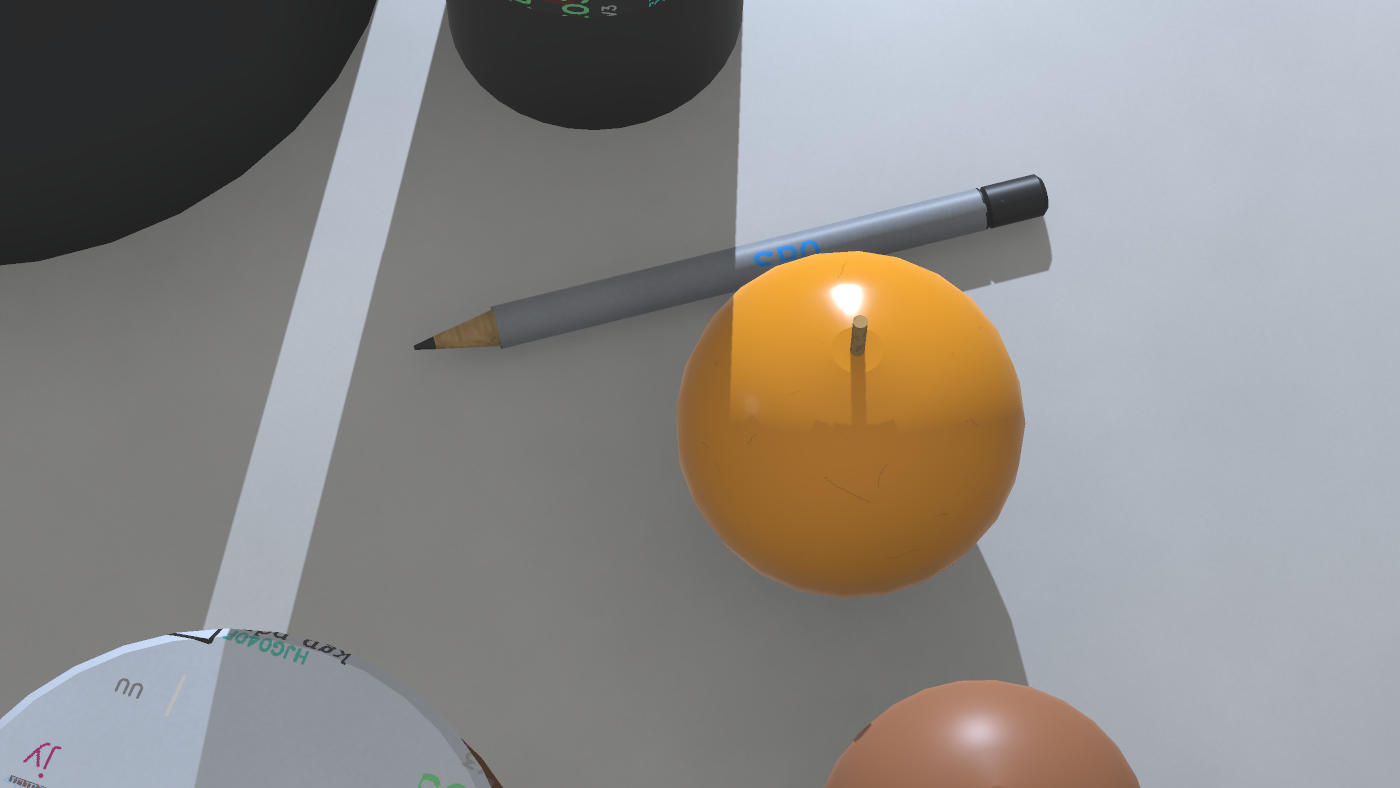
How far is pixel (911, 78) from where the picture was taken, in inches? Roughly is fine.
24

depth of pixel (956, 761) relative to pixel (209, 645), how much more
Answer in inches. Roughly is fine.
3

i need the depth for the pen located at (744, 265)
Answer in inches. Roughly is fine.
23

